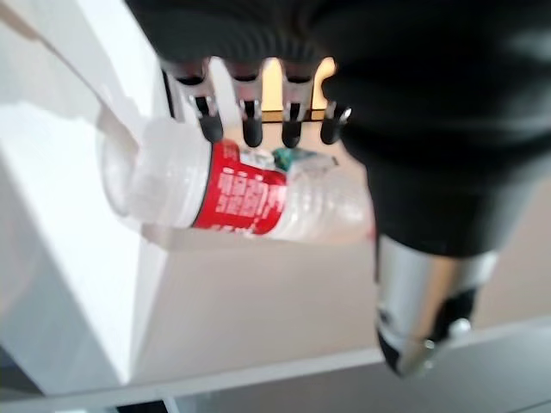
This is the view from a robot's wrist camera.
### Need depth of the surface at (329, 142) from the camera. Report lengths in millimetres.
157 millimetres

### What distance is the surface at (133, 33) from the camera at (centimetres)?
19.4 centimetres

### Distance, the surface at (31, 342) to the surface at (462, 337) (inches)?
9.0 inches

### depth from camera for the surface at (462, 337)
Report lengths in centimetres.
17.0 centimetres

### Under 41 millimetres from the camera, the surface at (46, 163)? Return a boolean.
False

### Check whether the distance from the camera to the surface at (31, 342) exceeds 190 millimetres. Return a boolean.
False

